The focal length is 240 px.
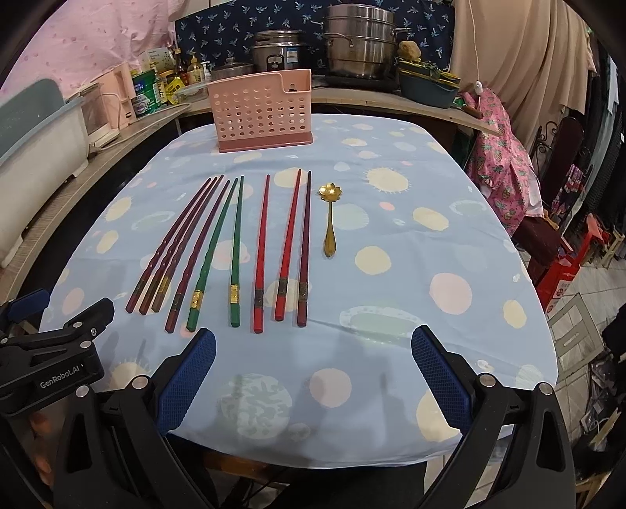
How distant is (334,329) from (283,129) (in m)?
0.37

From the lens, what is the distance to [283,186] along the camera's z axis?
318 mm

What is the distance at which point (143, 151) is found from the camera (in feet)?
1.73

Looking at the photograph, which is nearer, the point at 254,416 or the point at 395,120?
the point at 254,416

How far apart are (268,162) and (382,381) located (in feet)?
1.15

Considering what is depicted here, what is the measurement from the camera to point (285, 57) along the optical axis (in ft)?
2.28

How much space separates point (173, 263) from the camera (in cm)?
23.4

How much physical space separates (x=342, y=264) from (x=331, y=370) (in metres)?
0.10

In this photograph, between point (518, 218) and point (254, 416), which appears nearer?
point (254, 416)

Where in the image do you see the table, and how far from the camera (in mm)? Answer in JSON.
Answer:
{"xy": [450, 219], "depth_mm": 271}

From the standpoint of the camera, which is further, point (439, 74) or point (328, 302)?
point (439, 74)

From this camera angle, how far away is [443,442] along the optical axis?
0.404 feet

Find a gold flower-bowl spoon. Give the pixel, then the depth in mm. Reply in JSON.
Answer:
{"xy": [331, 219], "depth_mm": 273}

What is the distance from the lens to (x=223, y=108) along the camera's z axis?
1.148ft

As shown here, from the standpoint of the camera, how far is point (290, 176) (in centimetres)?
33.5

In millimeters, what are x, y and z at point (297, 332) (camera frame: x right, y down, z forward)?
(-14, 55, 187)

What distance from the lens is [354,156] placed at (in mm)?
378

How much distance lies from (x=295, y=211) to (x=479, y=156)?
2.787 ft

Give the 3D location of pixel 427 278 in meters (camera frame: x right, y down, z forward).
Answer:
(0.108, 0.015, 0.216)
